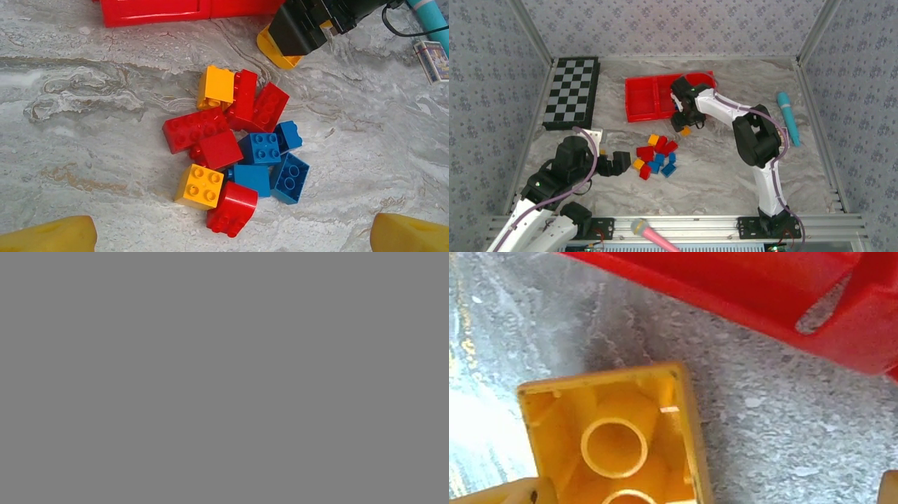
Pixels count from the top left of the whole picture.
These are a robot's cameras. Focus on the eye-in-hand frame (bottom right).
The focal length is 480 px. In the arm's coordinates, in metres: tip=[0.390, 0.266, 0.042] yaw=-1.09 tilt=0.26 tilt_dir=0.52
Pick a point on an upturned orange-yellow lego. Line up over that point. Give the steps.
Upturned orange-yellow lego: at (626, 493)
Where the gripper would land: (718, 444)
Error right in the picture ≈ -0.020 m
Error up in the picture ≈ -0.003 m
Picture right, in the arm's axes = (cos(yaw), sin(yaw)) = (cos(-1.09), sin(-1.09)) = (0.462, -0.887)
Picture up, in the arm's axes = (-sin(yaw), cos(yaw)) = (0.887, 0.462)
Move = error right × picture right + error up × picture up = -0.020 × (0.462, -0.887) + (-0.003) × (0.887, 0.462) = (-0.012, 0.016) m
Target = tip + move = (0.390, 0.266) + (-0.012, 0.016) = (0.378, 0.282) m
Length of the move = √((-0.012)² + 0.016²) = 0.02000 m
Lined up before moving (within 0.02 m)? 0.02000 ≥ 0.02, so no
